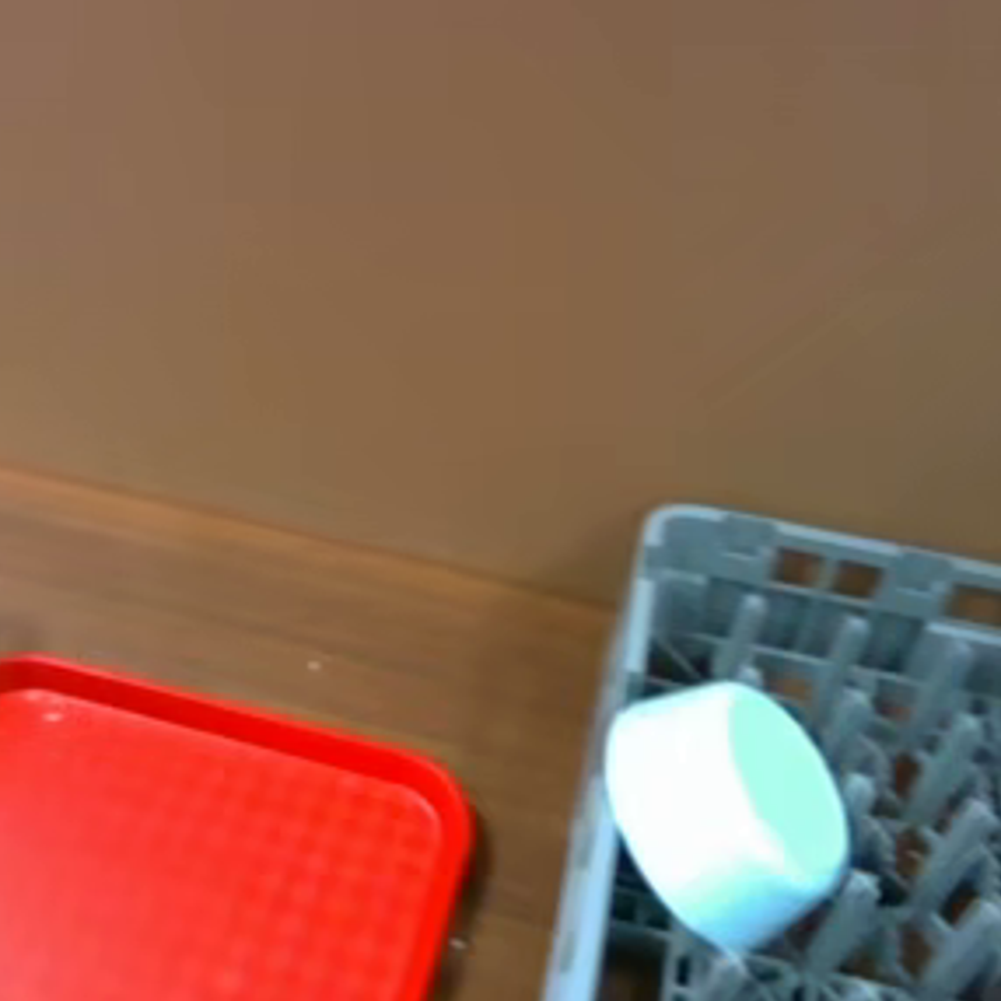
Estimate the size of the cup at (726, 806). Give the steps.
True size ≈ 10.5 cm
Edges: (671, 695), (787, 926)
Size in pixels = √((787 − 671)² + (926 − 695)²) = 258 px
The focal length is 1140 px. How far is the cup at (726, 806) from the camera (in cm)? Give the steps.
Distance = focal length × true size ÷ size in pixels = 1140 × 10.5 ÷ 258 = 46.4 cm
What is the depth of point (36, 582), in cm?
69.7
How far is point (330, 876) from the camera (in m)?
0.557
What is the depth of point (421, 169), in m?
0.558
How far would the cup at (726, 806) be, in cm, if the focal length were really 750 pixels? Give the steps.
Distance = focal length × true size ÷ size in pixels = 750 × 10.5 ÷ 258 = 30.5 cm
